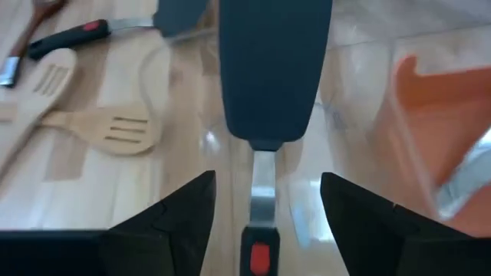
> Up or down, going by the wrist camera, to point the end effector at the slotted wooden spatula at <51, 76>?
Judging by the wrist camera, the tool tip reaches alignment with the slotted wooden spatula at <51, 76> by moving up.
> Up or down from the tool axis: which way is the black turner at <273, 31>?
In the gripper's frame, pointing straight at the black turner at <273, 31> requires the gripper to move up.
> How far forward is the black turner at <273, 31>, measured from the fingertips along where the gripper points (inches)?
The forward distance from the fingertips along the gripper's pointing direction to the black turner at <273, 31> is 3.5 inches.
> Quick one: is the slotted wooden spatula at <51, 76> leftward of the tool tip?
Yes
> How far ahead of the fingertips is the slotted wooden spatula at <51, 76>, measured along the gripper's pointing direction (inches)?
Depth-wise, along the approach, the slotted wooden spatula at <51, 76> lies in front of the fingers by 8.5 inches.
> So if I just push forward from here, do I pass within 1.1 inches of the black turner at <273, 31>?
No
